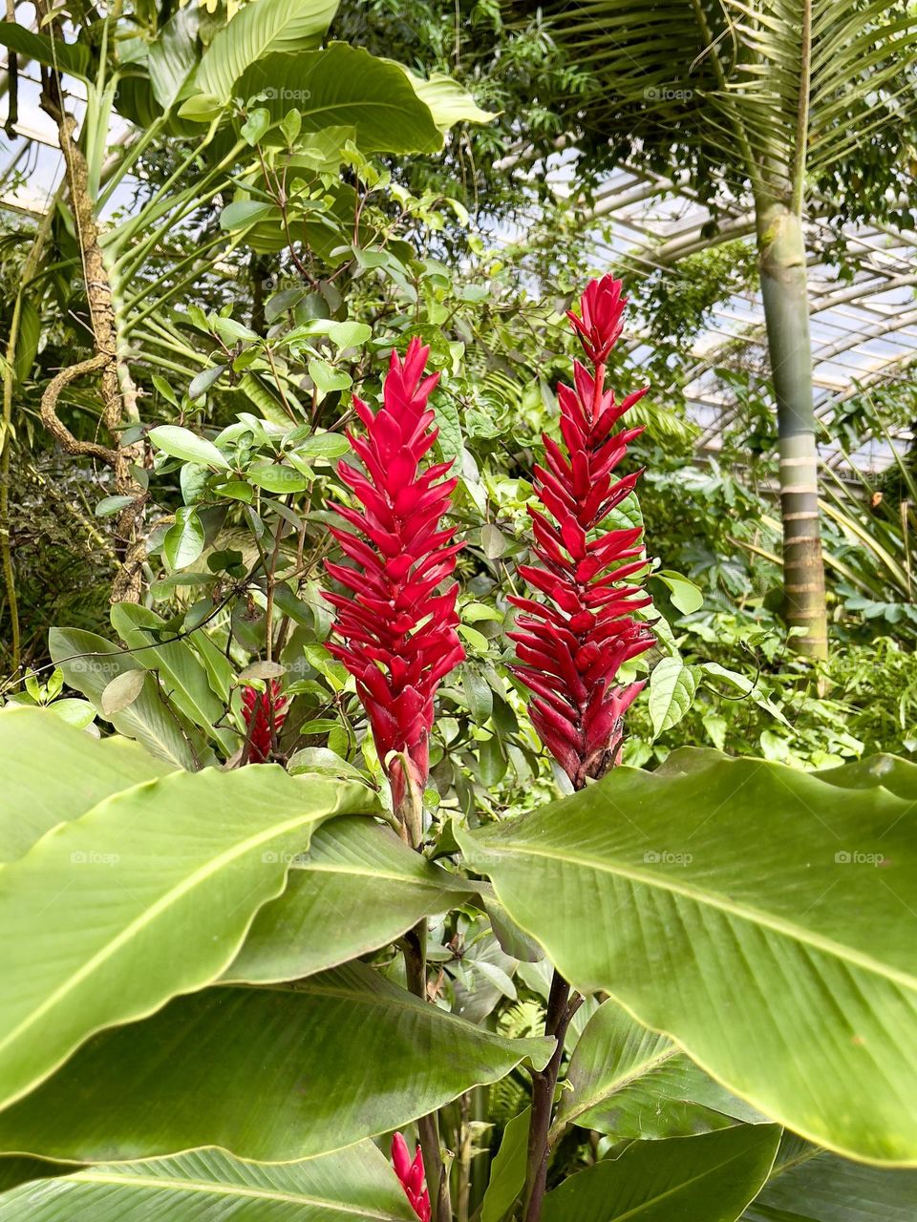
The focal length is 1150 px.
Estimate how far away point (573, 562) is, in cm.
75.8
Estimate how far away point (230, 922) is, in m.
0.55
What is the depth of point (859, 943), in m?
0.58
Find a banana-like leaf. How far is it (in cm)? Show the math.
Location: (344, 903)
Opposite edges: (223, 974), (422, 859)
Span in pixels = sqrt((422 - 223)^2 + (974 - 859)^2) = 230 px
Real span: about 12.8 cm
Distance = focal length * real span / span in pixels = 1150 * 12.8 / 230 = 64.0 cm
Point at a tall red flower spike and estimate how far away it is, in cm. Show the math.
Location: (584, 562)
Opposite edges: (576, 786), (594, 280)
Span in pixels = sqrt((594 - 576)^2 + (786 - 280)^2) = 506 px
Real span: about 33.6 cm
Distance = focal length * real span / span in pixels = 1150 * 33.6 / 506 = 76.4 cm
